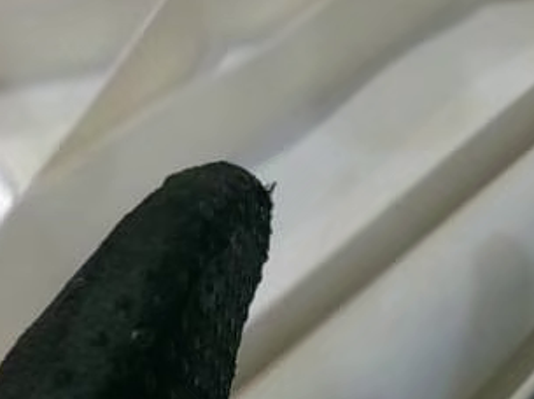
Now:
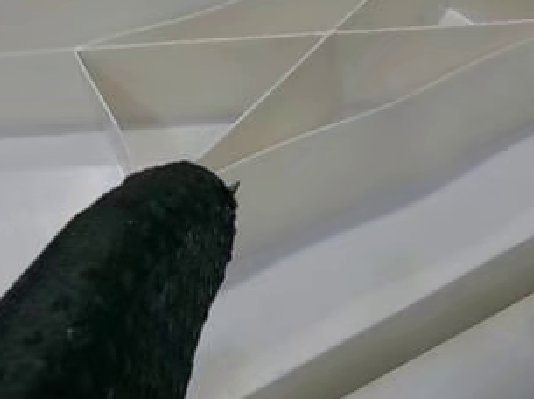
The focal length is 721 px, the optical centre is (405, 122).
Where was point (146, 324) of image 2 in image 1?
on the gripper
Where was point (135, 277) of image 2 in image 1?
on the gripper
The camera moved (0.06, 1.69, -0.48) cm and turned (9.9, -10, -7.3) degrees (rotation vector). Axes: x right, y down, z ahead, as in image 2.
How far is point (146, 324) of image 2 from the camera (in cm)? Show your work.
In image 1: it moves with the camera, so can't triangulate
Depth ~ 7.0 cm
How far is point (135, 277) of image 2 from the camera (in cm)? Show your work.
In image 1: it moves with the camera, so can't triangulate
Depth ~ 7.0 cm
